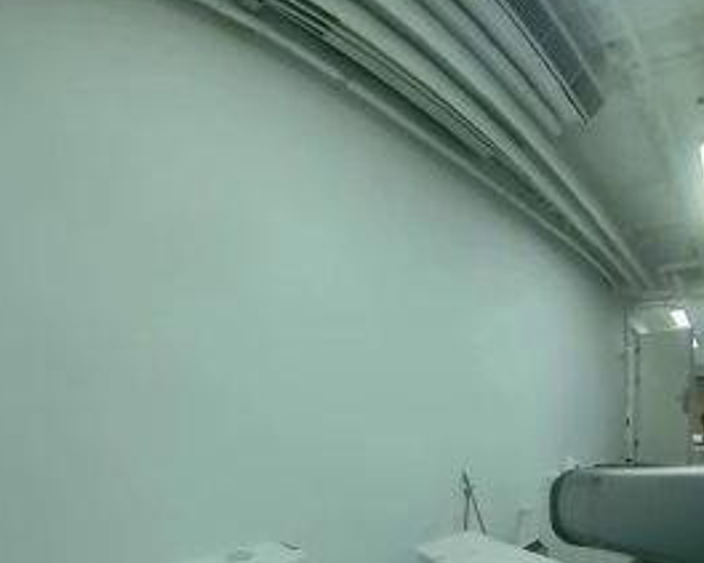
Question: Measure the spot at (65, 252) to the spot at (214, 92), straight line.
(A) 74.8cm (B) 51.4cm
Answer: A

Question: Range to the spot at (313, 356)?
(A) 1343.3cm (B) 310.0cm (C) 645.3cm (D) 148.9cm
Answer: D

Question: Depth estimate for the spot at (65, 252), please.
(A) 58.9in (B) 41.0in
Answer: B

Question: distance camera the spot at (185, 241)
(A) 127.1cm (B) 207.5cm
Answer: A

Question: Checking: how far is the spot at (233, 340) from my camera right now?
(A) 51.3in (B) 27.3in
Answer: A

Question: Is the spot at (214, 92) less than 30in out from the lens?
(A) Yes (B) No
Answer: B

